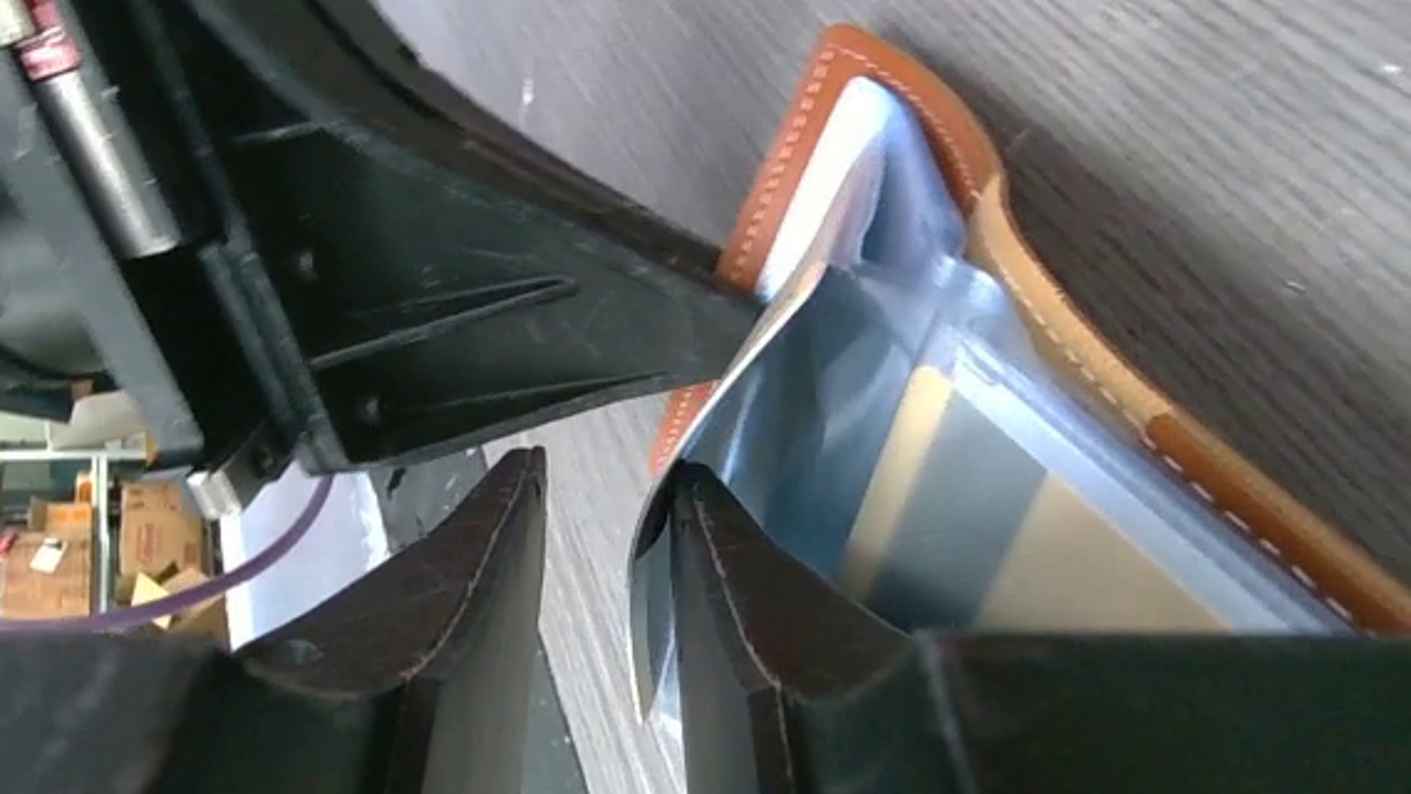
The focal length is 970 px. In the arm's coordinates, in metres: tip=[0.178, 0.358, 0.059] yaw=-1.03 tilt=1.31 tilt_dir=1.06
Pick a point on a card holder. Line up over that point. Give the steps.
Card holder: at (923, 420)
Spot straight below the gripper: (831, 477)
Offset right in the image ≈ 0.032 m
Offset up in the image ≈ 0.009 m
Image right, in the arm's axes = (cos(yaw), sin(yaw)) = (cos(-1.03), sin(-1.03)) = (0.515, -0.857)
Image up, in the arm's axes = (-sin(yaw), cos(yaw)) = (0.857, 0.515)
Move = offset right · image right + offset up · image up = 0.032 · (0.515, -0.857) + 0.009 · (0.857, 0.515) = (0.024, -0.023) m
Target = tip + move = (0.178, 0.358) + (0.024, -0.023) = (0.202, 0.335) m
Distance to move = √(0.024² + (-0.023)²) = 0.033 m
Lined up before moving (within 0.02 m)? 0.033 ≥ 0.02, so no
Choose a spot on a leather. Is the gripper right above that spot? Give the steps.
Leather: at (1288, 532)
Spot straight below the gripper: (831, 477)
Offset right in the image ≈ 0.079 m
Offset up in the image ≈ -0.005 m
Image right, in the arm's axes = (cos(yaw), sin(yaw)) = (cos(-1.03), sin(-1.03)) = (0.515, -0.857)
Image up, in the arm's axes = (-sin(yaw), cos(yaw)) = (0.857, 0.515)
Move = offset right · image right + offset up · image up = 0.079 · (0.515, -0.857) + (-0.005) · (0.857, 0.515) = (0.036, -0.070) m
Target = tip + move = (0.178, 0.358) + (0.036, -0.070) = (0.214, 0.288) m
Distance to move = √(0.036² + (-0.070)²) = 0.079 m
Lined up (within 0.02 m)? 0.079 ≥ 0.02, so no
